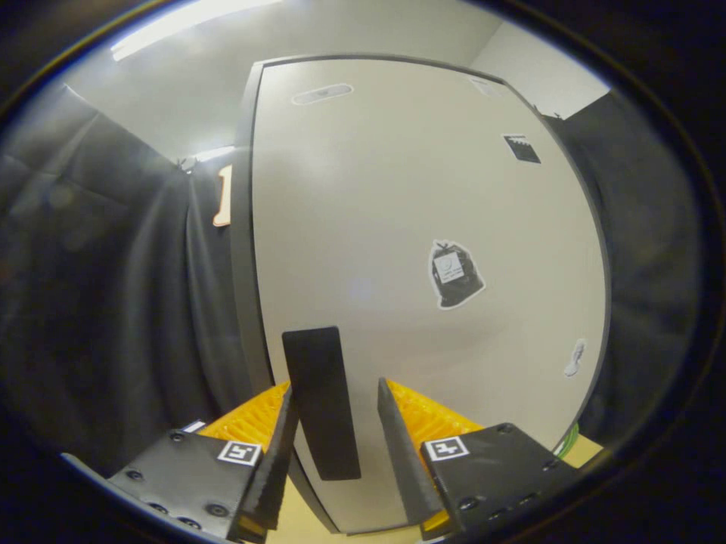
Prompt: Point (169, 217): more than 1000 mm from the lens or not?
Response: Nope.

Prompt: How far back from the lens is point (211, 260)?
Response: 759 mm.

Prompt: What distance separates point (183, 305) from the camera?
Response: 664 mm.

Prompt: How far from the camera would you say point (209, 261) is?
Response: 755 mm.

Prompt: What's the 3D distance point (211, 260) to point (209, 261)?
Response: 8 mm.

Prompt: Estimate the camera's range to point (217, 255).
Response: 774 mm.

